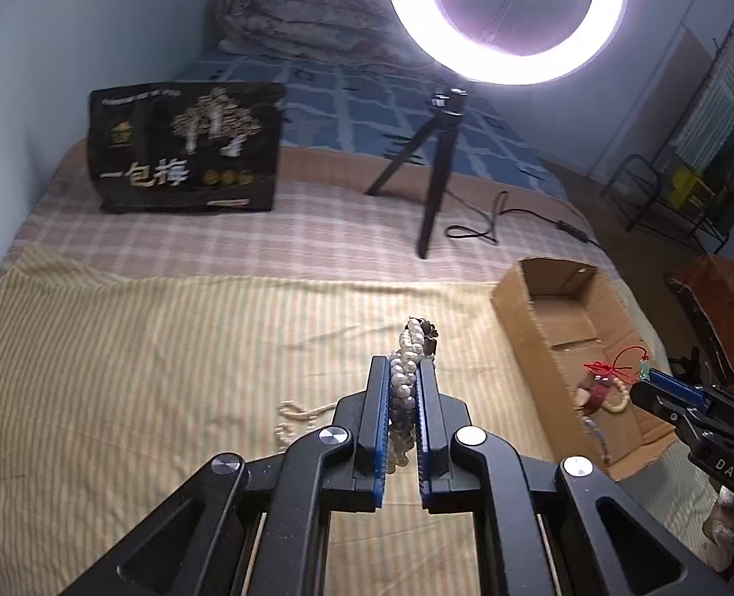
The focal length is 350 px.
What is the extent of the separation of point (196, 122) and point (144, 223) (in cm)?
12.8

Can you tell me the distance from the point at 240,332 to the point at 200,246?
0.383 feet

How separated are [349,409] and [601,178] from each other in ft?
8.123

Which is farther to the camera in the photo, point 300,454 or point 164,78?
point 164,78

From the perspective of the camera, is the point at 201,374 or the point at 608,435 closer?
the point at 201,374

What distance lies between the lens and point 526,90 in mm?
1428

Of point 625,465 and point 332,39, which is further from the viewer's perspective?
point 332,39

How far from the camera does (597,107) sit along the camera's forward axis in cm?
145.8

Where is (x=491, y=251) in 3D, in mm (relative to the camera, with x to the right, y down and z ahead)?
(173, -65, 462)

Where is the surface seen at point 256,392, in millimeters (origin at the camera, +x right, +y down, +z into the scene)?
(-91, 77, 266)

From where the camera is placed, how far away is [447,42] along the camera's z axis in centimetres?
26.0

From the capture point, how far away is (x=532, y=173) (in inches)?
29.11

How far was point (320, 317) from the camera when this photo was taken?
32.6 centimetres

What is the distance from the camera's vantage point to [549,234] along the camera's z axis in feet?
1.772

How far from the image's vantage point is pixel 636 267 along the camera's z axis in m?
1.291

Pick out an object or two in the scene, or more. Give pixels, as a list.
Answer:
- white pearl necklace (405, 369)

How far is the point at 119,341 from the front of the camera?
0.249 m

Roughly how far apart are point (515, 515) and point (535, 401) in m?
0.310
